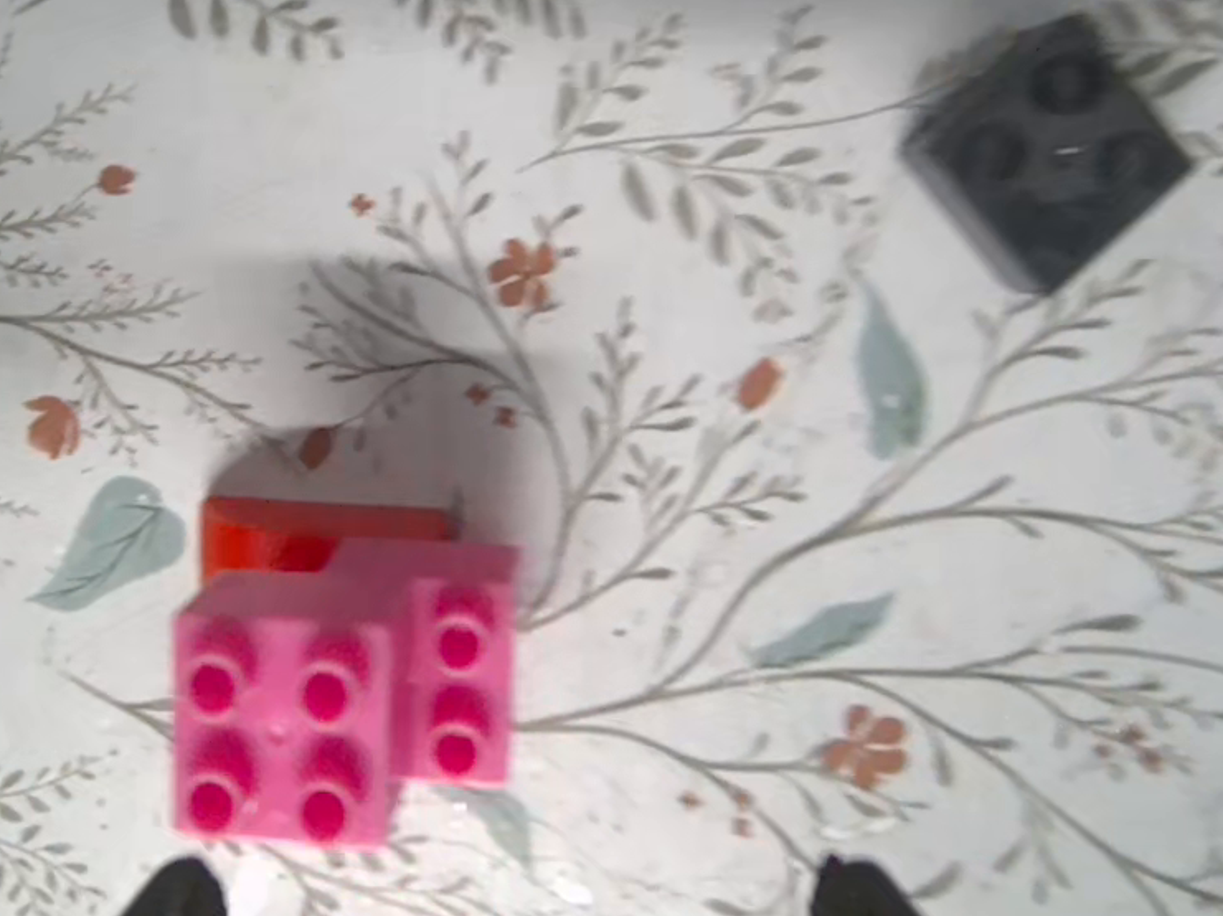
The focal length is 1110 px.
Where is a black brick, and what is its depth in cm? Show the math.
Location: (1047, 146)
Endpoints: (977, 64), (1118, 238)
Apparent span = √((1118 − 977)² + (238 − 64)²) = 224 px
Physical span ≈ 3.6 cm
Distance from the camera = focal length × physical span / apparent span = 1110 × 3.6 / 224 = 17.8 cm
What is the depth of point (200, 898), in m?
0.09
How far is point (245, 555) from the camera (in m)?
0.20
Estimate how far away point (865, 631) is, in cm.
21.1
